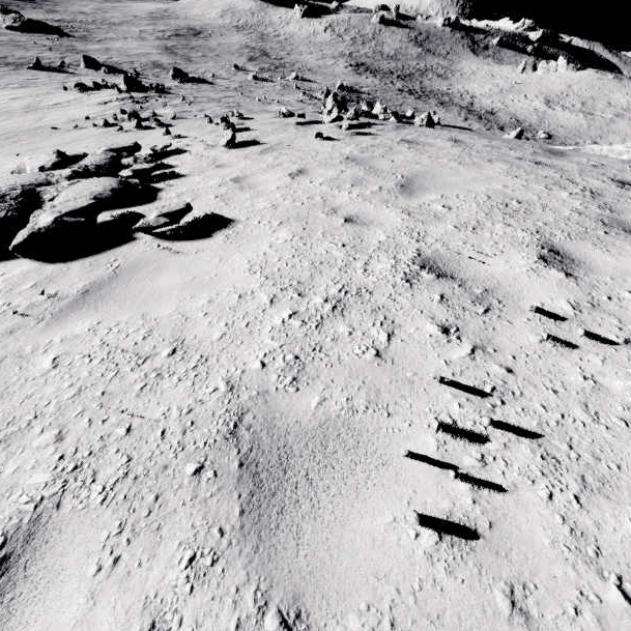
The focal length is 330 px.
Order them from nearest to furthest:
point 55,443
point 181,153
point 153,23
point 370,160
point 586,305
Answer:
point 55,443 < point 586,305 < point 370,160 < point 181,153 < point 153,23

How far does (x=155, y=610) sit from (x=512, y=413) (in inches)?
69.8

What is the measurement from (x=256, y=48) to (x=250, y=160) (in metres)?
80.3

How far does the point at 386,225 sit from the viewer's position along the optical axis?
12.3ft

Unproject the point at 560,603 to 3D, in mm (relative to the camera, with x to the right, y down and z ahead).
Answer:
(825, 973, 1126)

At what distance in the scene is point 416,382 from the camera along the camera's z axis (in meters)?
1.93

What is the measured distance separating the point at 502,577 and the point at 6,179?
28.6ft

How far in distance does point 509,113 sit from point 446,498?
63150 millimetres

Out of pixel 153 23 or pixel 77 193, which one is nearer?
pixel 77 193

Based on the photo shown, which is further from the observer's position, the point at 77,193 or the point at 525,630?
the point at 77,193

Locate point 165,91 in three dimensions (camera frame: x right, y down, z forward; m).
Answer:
(-13.10, -19.47, 28.79)

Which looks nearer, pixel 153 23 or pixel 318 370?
pixel 318 370

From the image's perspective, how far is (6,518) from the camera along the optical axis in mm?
1498

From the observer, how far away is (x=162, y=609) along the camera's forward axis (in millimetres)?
1192

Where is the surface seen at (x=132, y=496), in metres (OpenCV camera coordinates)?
(-0.86, 0.85, 1.53)

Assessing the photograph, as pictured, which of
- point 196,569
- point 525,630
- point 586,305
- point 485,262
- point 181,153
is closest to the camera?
point 525,630

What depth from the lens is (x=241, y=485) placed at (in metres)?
1.53

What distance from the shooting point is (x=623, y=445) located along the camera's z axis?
60.7 inches

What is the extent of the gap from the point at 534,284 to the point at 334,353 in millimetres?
1703

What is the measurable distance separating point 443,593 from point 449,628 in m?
0.09

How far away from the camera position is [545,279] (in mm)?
2656

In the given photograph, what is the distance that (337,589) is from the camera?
1.20m

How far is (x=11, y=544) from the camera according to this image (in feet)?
4.62
